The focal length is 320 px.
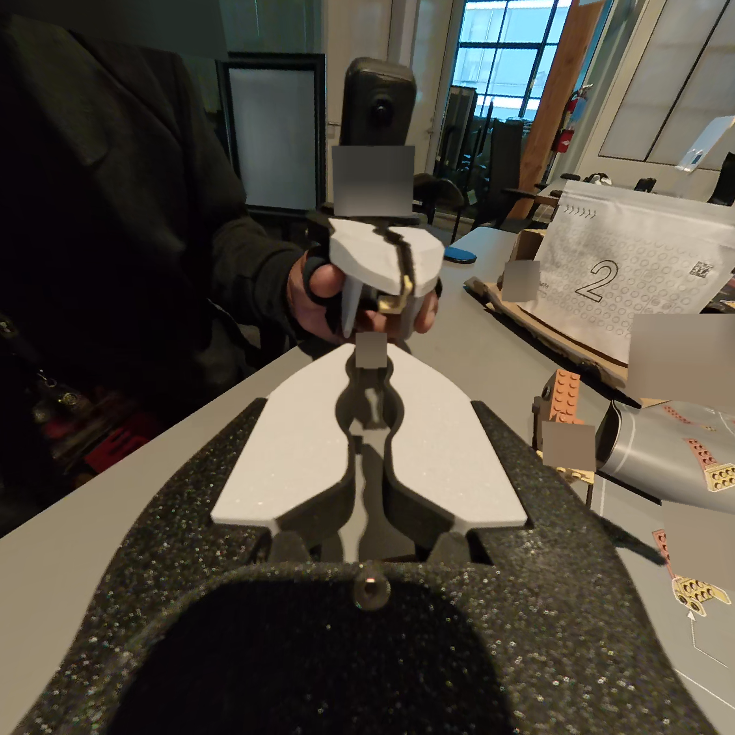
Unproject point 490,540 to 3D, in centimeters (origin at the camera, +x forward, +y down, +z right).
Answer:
(6.0, 3.3, 2.4)

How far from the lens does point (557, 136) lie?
2356 millimetres

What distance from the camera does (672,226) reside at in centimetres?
27.7

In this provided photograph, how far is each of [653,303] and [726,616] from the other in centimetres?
24.4

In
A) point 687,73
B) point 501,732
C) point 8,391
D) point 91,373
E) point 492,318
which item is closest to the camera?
point 501,732

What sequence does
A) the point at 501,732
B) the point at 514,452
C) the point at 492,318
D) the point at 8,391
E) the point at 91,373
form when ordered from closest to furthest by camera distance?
the point at 501,732 < the point at 514,452 < the point at 8,391 < the point at 91,373 < the point at 492,318

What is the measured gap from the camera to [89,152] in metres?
0.213

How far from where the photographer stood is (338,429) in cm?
8.4

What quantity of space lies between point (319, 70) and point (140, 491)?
83.4 cm

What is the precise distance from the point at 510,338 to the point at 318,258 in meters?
0.251

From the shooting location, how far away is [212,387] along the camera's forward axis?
13.49 inches

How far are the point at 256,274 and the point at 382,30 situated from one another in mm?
3201

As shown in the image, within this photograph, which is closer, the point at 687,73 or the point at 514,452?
the point at 514,452

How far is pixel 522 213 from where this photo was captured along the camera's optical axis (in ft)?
8.085

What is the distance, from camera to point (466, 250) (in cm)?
59.0

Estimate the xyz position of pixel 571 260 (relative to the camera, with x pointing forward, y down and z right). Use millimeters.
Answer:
(348, -117, 225)

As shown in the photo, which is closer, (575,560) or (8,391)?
(575,560)

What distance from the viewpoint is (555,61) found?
6.987ft

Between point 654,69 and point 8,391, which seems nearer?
point 8,391

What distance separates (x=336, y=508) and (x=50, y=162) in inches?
10.75

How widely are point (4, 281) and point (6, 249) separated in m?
0.018

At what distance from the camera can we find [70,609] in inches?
5.43

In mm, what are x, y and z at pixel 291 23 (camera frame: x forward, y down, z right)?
(1923, -2048, -452)
